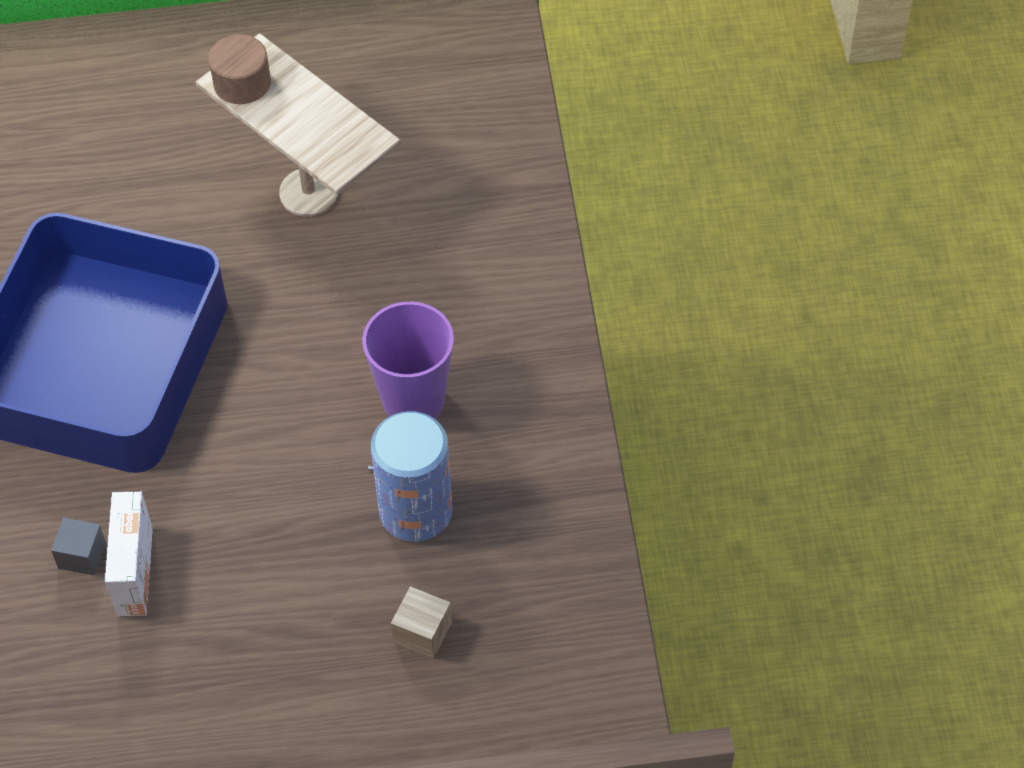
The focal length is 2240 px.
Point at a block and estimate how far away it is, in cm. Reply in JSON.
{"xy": [78, 546], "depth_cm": 196.3}
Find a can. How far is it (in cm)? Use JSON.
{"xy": [412, 476], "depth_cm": 190.0}
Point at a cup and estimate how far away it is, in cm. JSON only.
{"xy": [409, 351], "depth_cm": 206.4}
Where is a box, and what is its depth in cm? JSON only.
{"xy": [129, 554], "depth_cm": 192.2}
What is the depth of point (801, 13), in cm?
337.8
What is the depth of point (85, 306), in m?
2.140
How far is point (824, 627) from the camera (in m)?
2.822
